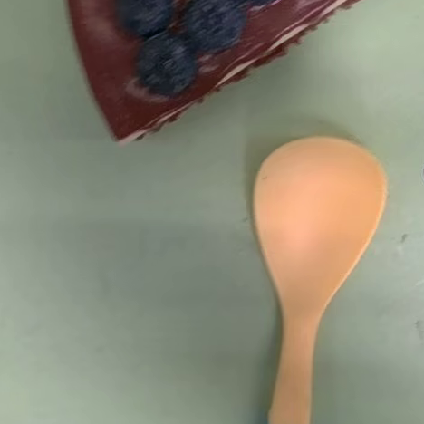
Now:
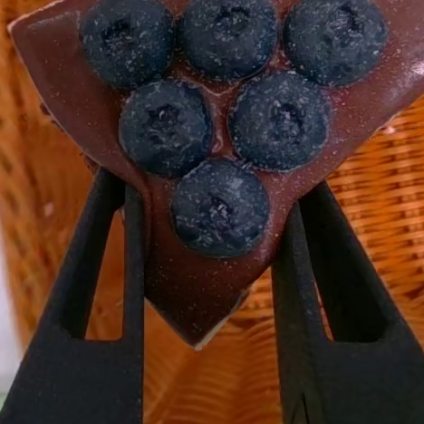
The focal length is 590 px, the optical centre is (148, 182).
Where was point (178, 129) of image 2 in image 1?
moved
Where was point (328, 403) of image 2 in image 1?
on the gripper
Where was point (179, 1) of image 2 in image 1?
on the gripper
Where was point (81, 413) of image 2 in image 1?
on the gripper
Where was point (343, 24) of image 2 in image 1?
moved
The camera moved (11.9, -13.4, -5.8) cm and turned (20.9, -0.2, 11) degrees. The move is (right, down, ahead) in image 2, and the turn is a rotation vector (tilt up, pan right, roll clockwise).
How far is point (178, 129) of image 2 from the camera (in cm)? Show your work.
Match in image 1: it moved, so can't triangulate
Depth ~ 8.3 cm
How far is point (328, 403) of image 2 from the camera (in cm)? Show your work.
Match in image 1: it moves with the camera, so can't triangulate
Depth ~ 6.6 cm
